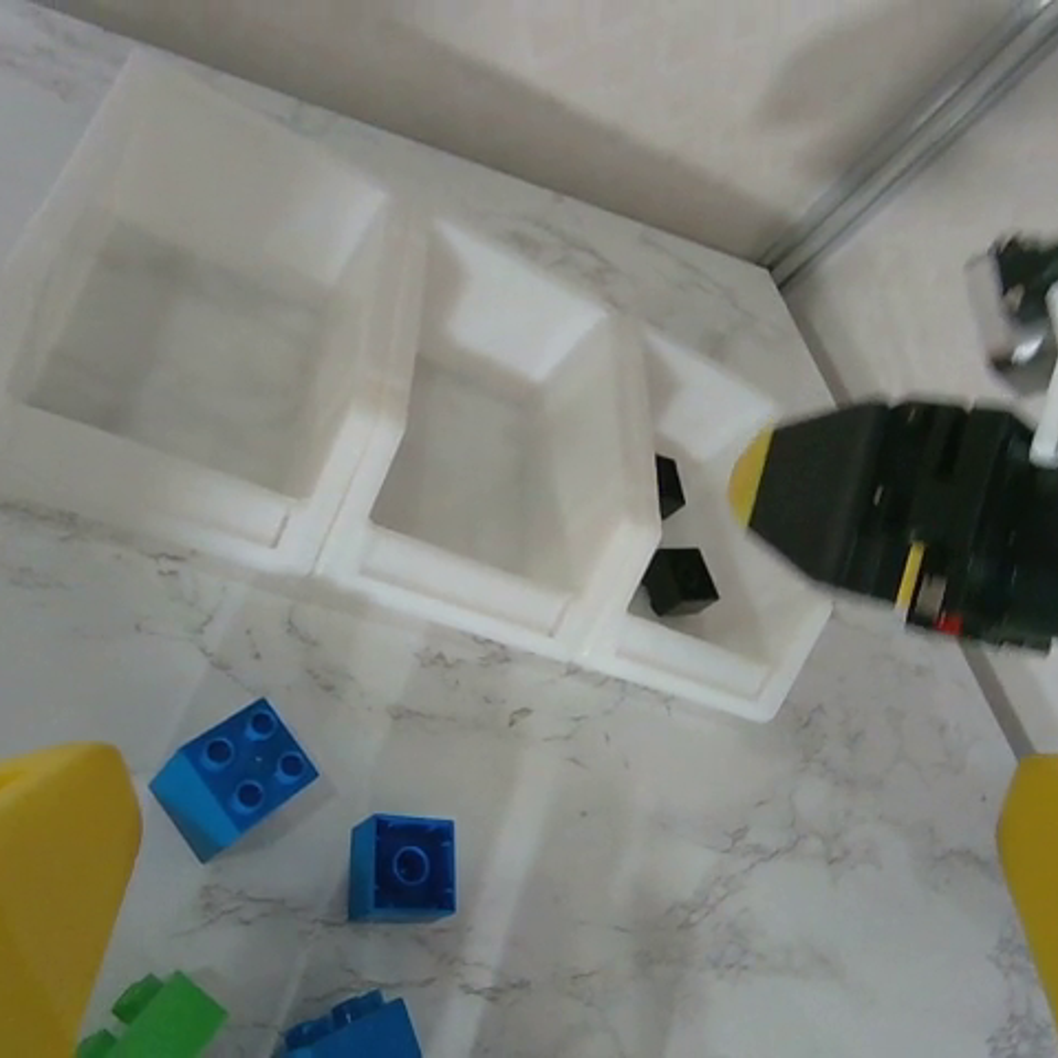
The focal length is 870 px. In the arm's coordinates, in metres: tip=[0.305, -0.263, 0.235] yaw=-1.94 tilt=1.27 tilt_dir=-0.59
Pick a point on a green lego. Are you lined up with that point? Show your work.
Green lego: at (155, 1021)
Where the gripper would land if lowered straight down: (132, 1024)
Error right in the image ~ 0.005 m
Error up in the image ~ 0.001 m
Image right, in the arm's axes = (cos(yaw), sin(yaw)) = (cos(-1.94), sin(-1.94)) = (-0.361, -0.933)
Image up, in the arm's axes = (-sin(yaw), cos(yaw)) = (0.933, -0.361)
Move = error right * image right + error up * image up = 0.005 * (-0.361, -0.933) + 0.001 * (0.933, -0.361) = (-0.001, -0.005) m
Goal = tip + move = (0.305, -0.263) + (-0.001, -0.005) = (0.304, -0.268) m
Distance to move = sqrt((-0.001)**2 + (-0.005)**2) = 0.005 m
Lined up (within 0.02 m)? 0.005 < 0.02, so yes
